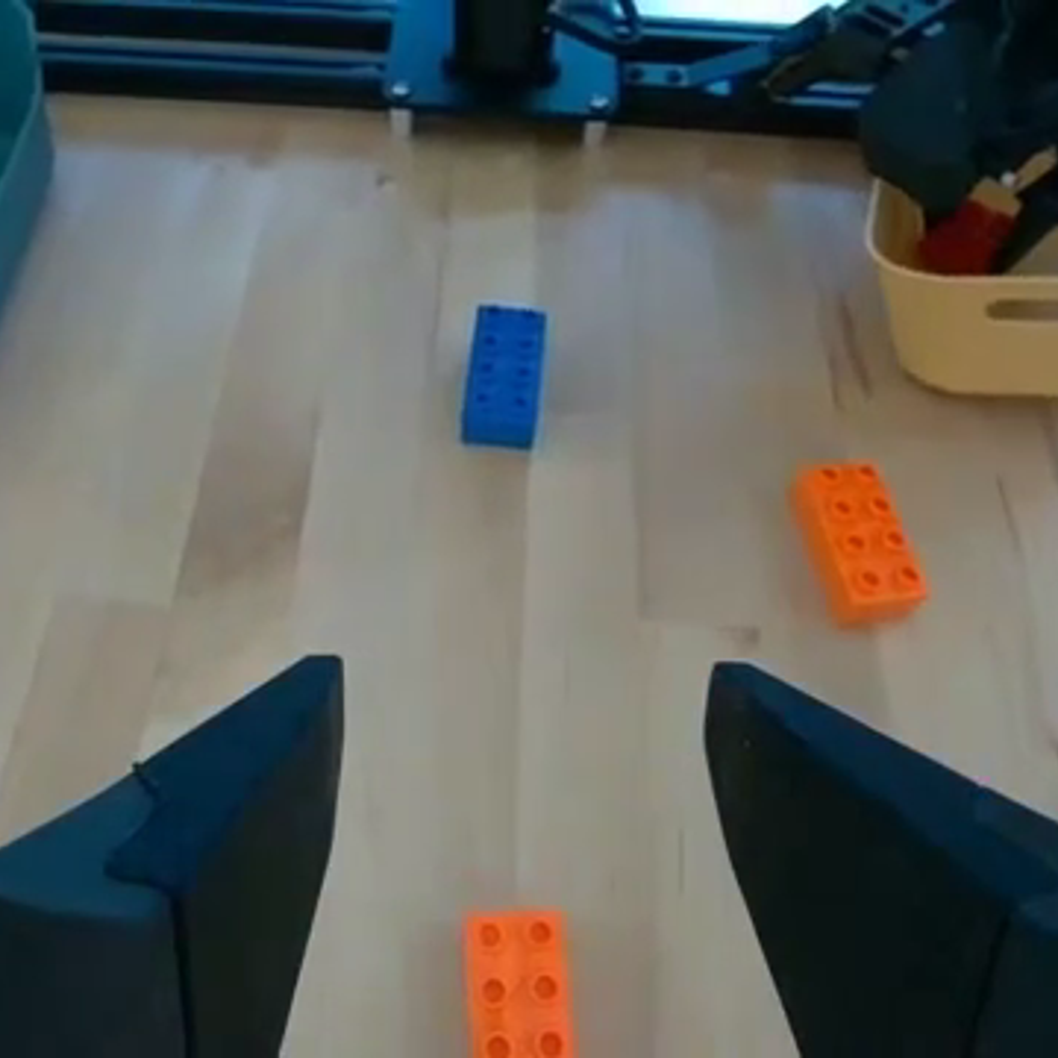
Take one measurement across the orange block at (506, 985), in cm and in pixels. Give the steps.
Physical span ≈ 3.2 cm
Edge pixels: (465, 989), (568, 981)
Apparent span = √((568 − 465)² + (989 − 981)²) = 103 px
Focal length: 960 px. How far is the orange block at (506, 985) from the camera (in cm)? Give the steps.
Distance from the camera = focal length × physical span ÷ apparent span = 960 × 3.2 ÷ 103 = 29.8 cm
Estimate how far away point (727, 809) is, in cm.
9.7
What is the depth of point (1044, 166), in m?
0.41
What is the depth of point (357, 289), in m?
0.47
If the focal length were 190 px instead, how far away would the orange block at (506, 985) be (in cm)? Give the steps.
Distance from the camera = focal length × physical span ÷ apparent span = 190 × 3.2 ÷ 103 = 5.9 cm
